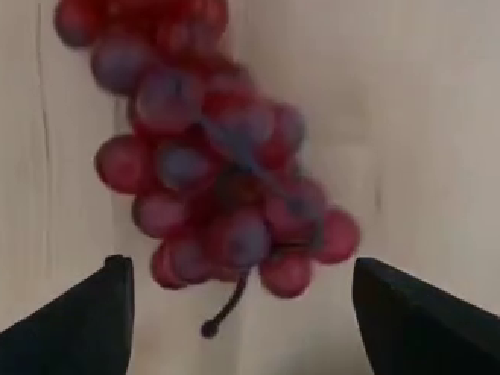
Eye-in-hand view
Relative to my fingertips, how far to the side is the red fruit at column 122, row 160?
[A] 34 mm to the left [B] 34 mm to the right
A
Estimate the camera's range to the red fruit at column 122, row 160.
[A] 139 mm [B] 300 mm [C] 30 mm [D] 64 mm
A
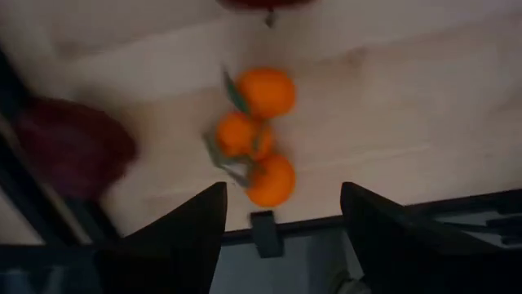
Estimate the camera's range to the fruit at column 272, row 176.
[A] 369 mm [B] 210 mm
B
